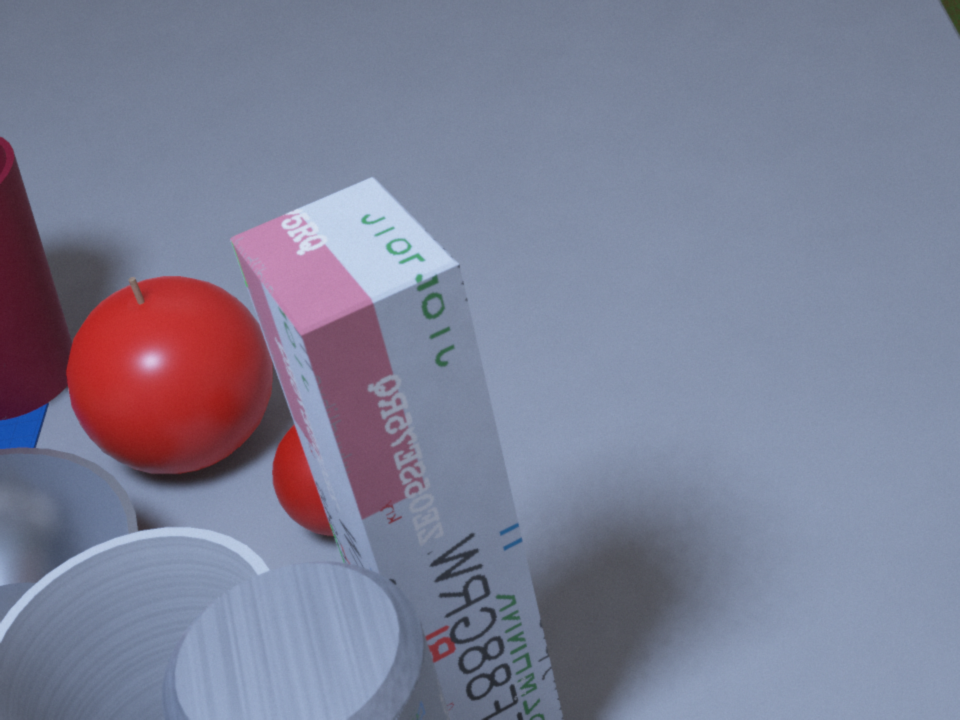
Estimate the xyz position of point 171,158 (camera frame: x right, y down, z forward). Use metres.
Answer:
(-0.156, -0.102, 0.715)

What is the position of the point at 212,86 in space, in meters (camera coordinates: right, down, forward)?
(-0.145, -0.148, 0.768)

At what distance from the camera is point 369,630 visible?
0.278 m

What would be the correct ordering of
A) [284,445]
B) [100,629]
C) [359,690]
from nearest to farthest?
[359,690], [100,629], [284,445]

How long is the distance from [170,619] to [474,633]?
83 millimetres

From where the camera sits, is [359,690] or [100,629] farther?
[100,629]

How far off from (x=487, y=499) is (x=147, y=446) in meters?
0.197

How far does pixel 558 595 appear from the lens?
452 millimetres

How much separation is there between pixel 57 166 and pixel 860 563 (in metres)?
0.472

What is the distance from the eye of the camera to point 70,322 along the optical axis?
61.9 centimetres

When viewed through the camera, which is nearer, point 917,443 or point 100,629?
point 100,629

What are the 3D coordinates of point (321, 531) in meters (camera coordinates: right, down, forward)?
(-0.053, 0.057, 0.473)

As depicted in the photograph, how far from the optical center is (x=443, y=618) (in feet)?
1.144

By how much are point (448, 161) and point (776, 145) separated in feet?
0.495

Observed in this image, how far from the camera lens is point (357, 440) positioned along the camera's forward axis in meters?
0.306

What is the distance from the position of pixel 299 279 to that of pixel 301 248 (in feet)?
0.038

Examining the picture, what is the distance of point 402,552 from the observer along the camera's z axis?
1.083 feet

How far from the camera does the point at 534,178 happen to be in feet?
2.105

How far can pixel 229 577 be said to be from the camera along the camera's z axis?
0.362 meters

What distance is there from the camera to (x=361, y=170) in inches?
26.52

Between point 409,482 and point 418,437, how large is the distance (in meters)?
0.012

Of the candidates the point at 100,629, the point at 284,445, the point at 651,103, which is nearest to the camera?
the point at 100,629

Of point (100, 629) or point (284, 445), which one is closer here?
point (100, 629)
